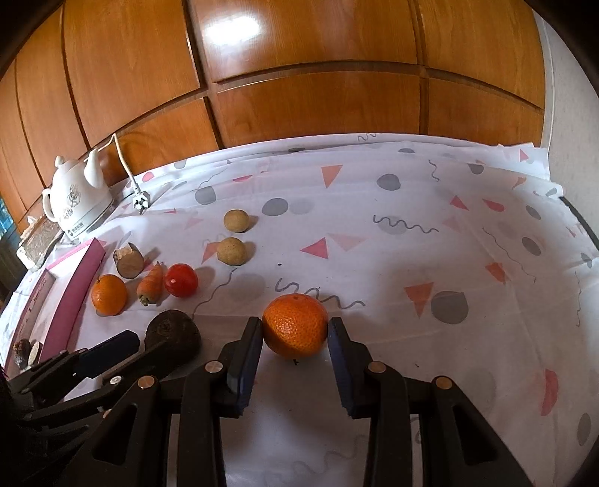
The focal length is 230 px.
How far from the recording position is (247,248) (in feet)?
0.717

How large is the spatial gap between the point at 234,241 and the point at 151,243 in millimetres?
133

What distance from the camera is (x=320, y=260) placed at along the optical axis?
0.193 m

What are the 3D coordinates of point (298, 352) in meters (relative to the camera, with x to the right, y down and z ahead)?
(0.002, 0.047, 0.114)

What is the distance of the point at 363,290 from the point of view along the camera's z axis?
16.3 centimetres

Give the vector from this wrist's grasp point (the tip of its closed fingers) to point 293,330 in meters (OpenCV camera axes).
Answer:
(-0.001, -0.001, -0.015)

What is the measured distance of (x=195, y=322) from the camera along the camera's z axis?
6.36 inches

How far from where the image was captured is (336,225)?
223 millimetres

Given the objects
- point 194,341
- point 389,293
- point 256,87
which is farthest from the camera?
point 256,87

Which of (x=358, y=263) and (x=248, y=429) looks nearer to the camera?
(x=248, y=429)

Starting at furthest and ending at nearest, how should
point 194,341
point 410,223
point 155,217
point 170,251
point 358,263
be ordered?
point 155,217, point 170,251, point 410,223, point 358,263, point 194,341

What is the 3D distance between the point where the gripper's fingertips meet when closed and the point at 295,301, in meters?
0.015

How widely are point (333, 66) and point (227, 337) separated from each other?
416 mm

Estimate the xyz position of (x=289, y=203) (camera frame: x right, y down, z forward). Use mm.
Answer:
(-5, -67, 260)

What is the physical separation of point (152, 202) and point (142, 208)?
2.1 centimetres

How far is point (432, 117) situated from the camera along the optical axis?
308 mm

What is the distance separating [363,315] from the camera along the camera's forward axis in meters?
0.148

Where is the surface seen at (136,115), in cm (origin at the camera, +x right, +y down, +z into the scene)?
(-33.5, -30.9, 32.9)

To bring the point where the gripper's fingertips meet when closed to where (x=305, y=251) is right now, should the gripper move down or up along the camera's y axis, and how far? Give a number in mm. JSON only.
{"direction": "up", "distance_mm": 46}

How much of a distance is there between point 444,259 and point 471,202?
12.6 cm

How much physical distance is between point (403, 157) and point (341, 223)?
0.641 ft

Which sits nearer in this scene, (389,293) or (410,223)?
(389,293)

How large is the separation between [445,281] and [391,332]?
66mm

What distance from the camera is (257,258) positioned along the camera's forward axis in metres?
0.206

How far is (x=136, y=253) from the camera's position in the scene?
203mm

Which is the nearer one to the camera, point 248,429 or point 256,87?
point 248,429

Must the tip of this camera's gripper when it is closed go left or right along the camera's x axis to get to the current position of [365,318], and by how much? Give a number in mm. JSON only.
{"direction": "right", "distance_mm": 47}
